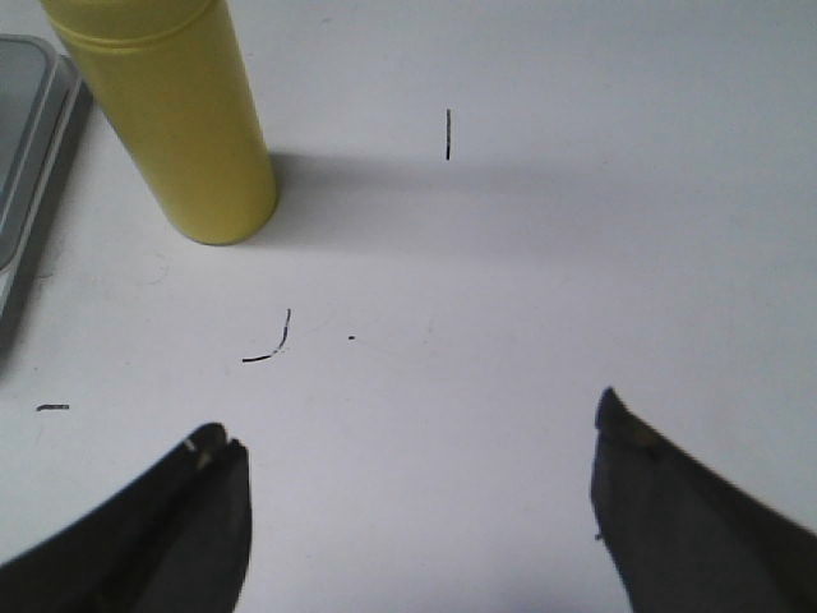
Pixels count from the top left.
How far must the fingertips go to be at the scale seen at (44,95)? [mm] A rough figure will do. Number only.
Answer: 330
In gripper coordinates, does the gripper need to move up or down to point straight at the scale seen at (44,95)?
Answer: up
